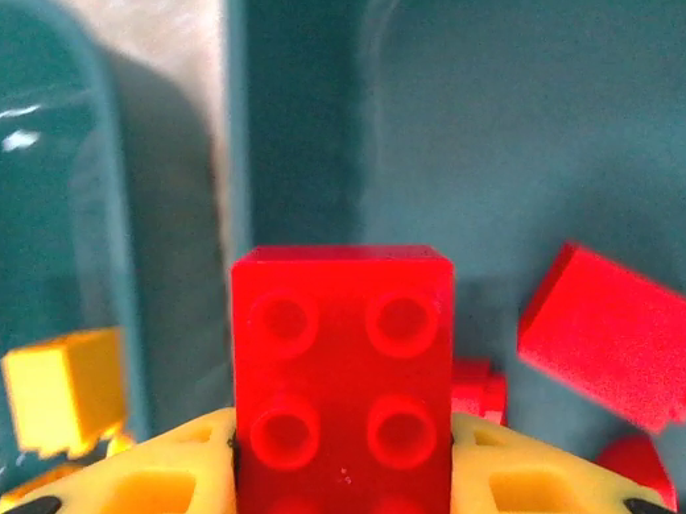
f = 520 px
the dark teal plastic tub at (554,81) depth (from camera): 6.2 in.
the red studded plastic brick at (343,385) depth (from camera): 2.9 in.
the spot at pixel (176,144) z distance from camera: 6.7 in.
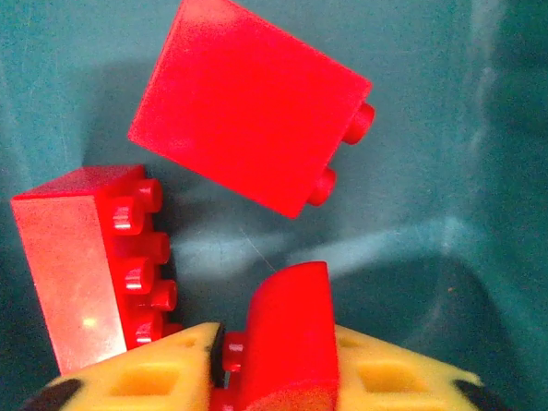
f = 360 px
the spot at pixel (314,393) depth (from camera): 2.4 in.
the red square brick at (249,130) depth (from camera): 2.8 in.
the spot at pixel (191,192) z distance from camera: 4.3 in.
